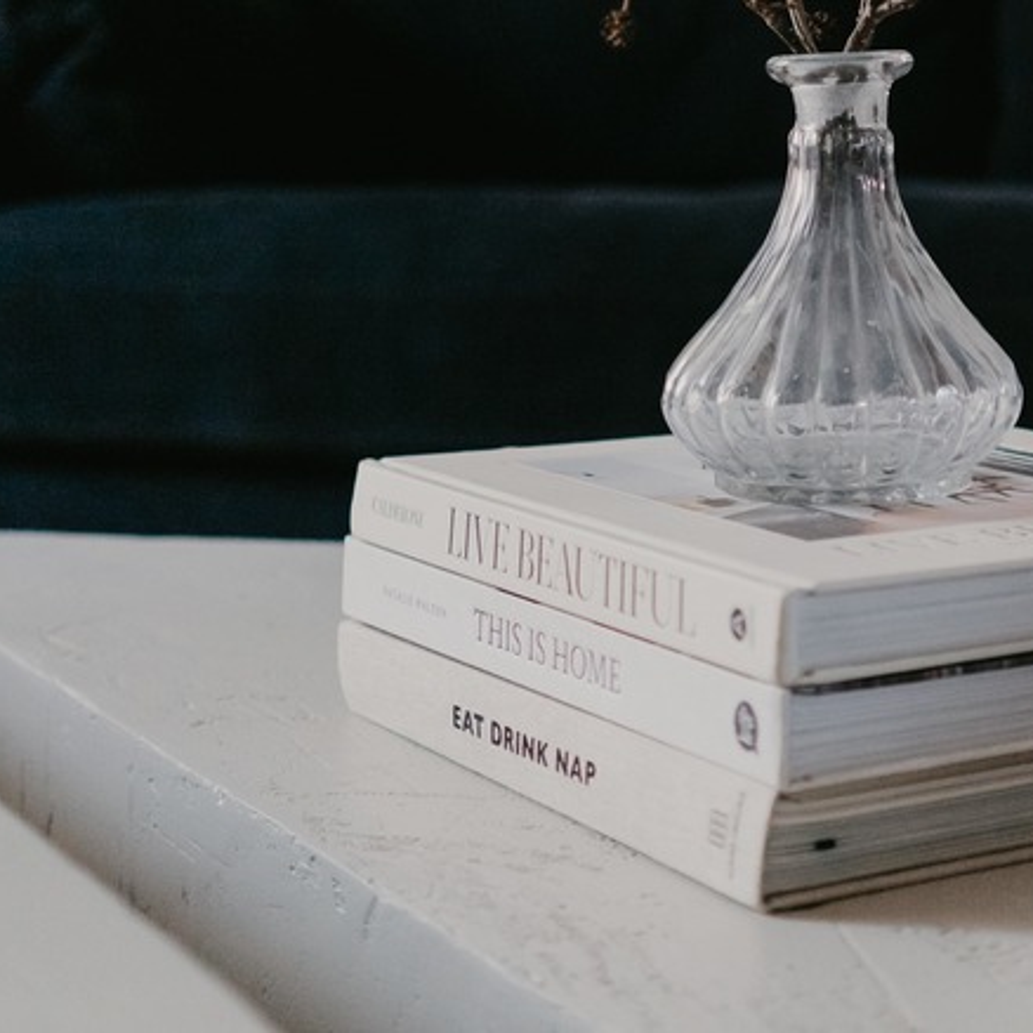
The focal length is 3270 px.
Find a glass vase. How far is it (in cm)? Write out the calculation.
Pixel: (843, 326)
Edges: (843, 57), (843, 501)
Span in the image = 501 - 57 = 444 px
True span ≈ 15.8 cm
Depth = focal length * true span / span in the image = 3270 * 15.8 / 444 = 116.4 cm
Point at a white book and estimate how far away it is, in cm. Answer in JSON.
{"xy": [890, 562], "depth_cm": 100.8}
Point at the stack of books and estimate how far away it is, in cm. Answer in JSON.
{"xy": [831, 637], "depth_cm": 98.7}
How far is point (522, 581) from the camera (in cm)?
110.9
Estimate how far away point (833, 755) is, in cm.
99.8
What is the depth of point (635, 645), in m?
1.049
